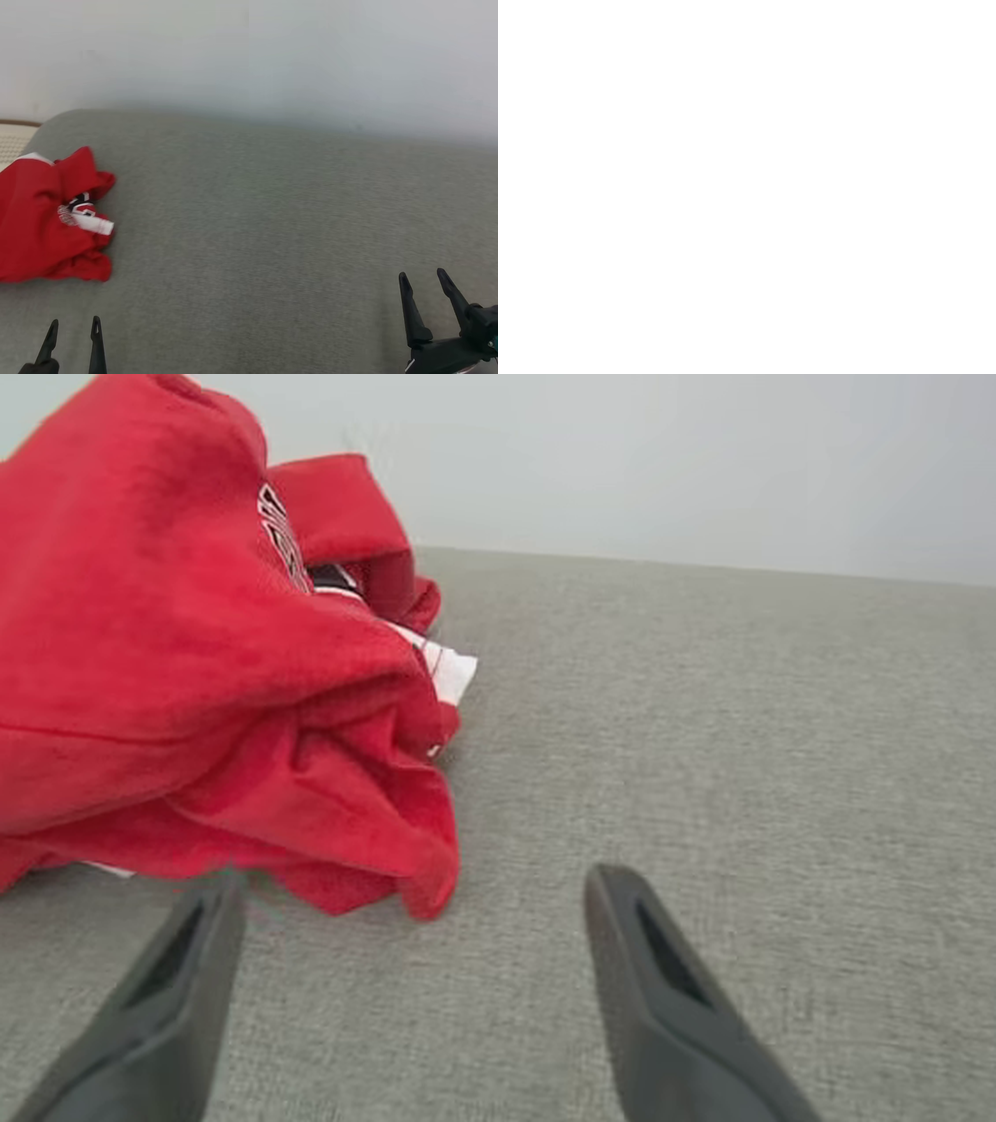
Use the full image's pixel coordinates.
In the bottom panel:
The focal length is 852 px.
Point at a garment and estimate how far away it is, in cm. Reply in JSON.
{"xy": [66, 657], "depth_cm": 17.2}
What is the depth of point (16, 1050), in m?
0.20
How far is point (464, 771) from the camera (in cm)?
26.8
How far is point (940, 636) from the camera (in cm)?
32.3
